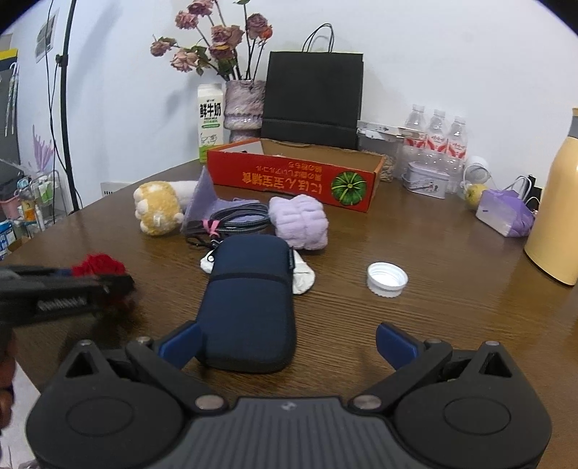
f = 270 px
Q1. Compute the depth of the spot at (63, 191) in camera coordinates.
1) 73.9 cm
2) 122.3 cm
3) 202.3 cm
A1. 2)

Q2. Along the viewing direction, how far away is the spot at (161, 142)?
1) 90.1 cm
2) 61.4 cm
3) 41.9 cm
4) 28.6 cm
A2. 1)

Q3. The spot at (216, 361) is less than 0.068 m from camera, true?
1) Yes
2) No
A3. 2)

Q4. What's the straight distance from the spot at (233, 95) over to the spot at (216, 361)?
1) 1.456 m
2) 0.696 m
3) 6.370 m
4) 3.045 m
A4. 2)

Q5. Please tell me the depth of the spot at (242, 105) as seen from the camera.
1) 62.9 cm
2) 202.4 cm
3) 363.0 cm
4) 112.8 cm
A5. 1)

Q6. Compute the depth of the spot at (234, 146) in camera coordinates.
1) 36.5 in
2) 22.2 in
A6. 2)

